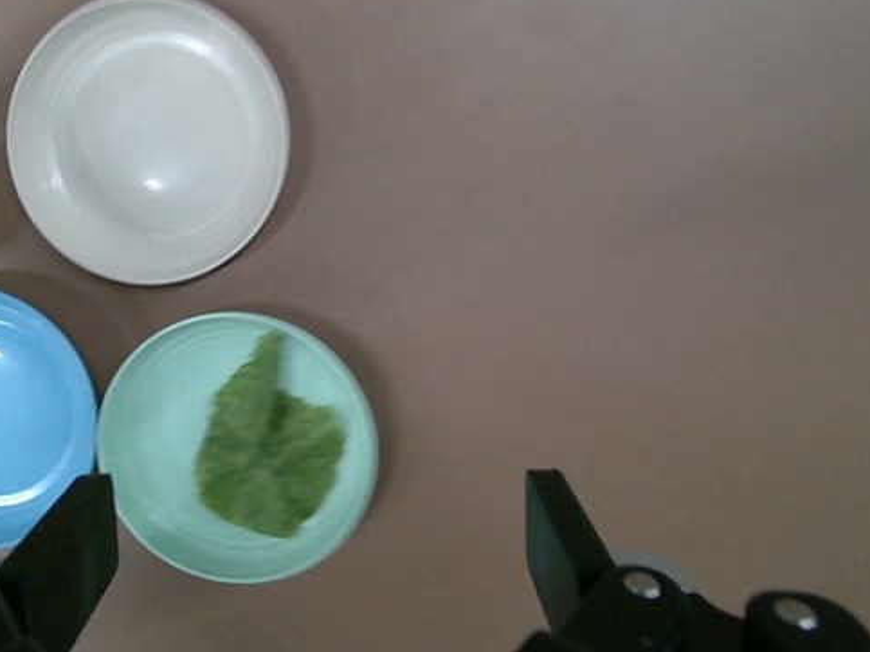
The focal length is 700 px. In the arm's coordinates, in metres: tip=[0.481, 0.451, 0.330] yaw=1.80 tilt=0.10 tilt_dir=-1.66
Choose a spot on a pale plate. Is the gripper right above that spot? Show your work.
Pale plate: at (150, 112)
Spot straight below the gripper: (394, 269)
Error right in the image ≈ -0.167 m
Error up in the image ≈ 0.111 m
Image right, in the arm's axes = (cos(yaw), sin(yaw)) = (cos(1.80), sin(1.80)) = (-0.227, 0.974)
Image up, in the arm's axes = (-sin(yaw), cos(yaw)) = (-0.974, -0.227)
Move = error right × image right + error up × image up = -0.167 × (-0.227, 0.974) + 0.111 × (-0.974, -0.227) = (-0.070, -0.188) m
Target = tip + move = (0.481, 0.451) + (-0.070, -0.188) = (0.411, 0.263) m
Distance to move = √((-0.070)² + (-0.188)²) = 0.201 m
Lined up (within 0.02 m)? 0.201 ≥ 0.02, so no
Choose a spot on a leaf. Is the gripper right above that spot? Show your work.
Leaf: at (274, 445)
Spot straight below the gripper: (394, 269)
Error right in the image ≈ -0.083 m
Error up in the image ≈ -0.120 m
Image right, in the arm's axes = (cos(yaw), sin(yaw)) = (cos(1.80), sin(1.80)) = (-0.227, 0.974)
Image up, in the arm's axes = (-sin(yaw), cos(yaw)) = (-0.974, -0.227)
Move = error right × image right + error up × image up = -0.083 × (-0.227, 0.974) + (-0.120) × (-0.974, -0.227) = (0.136, -0.054) m
Target = tip + move = (0.481, 0.451) + (0.136, -0.054) = (0.617, 0.397) m
Distance to move = √(0.136² + (-0.054)²) = 0.146 m
Lined up (within 0.02 m)? 0.146 ≥ 0.02, so no
